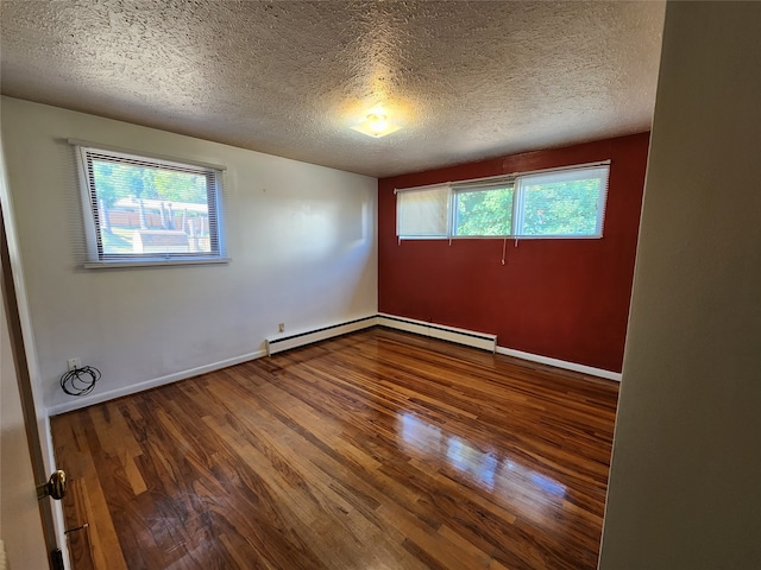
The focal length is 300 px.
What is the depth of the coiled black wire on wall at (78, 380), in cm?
238.5
